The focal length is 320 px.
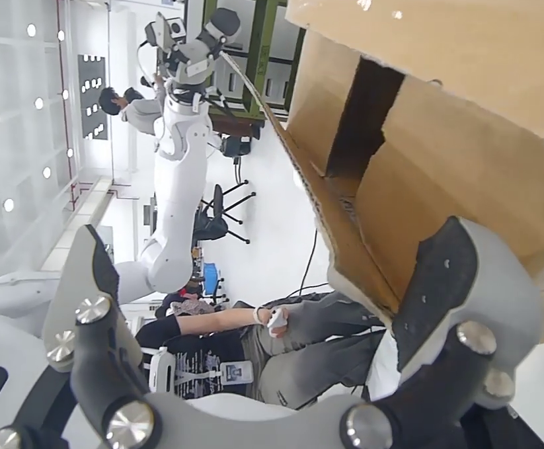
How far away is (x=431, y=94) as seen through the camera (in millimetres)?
153

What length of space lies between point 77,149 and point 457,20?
7216mm

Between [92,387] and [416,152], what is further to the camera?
[416,152]

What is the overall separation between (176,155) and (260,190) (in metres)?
2.653

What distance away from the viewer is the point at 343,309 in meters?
0.974

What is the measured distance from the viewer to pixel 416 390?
0.064m

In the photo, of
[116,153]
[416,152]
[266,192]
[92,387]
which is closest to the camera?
[92,387]

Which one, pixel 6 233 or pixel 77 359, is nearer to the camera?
pixel 77 359

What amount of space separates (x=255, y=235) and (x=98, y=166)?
447.7 cm

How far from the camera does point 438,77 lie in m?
0.122

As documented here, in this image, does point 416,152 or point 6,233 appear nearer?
point 416,152

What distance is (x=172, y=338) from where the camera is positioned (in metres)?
1.150

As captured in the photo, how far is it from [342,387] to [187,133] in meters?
0.842

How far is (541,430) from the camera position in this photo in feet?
0.842

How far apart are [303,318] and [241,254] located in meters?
2.899

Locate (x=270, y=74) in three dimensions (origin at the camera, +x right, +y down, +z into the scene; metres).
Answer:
(-0.023, -1.001, 2.080)

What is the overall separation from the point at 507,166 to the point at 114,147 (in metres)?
6.783

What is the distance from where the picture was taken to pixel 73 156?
19.745 feet

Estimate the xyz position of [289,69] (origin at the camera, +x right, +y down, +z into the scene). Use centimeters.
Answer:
(10.3, -104.9, 210.4)

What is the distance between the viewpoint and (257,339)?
1.151 m

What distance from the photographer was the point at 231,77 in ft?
6.597

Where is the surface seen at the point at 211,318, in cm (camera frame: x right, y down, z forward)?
(-23.2, 35.0, 116.1)

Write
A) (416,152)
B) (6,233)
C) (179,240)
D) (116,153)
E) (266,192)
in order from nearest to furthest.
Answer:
1. (416,152)
2. (179,240)
3. (266,192)
4. (6,233)
5. (116,153)
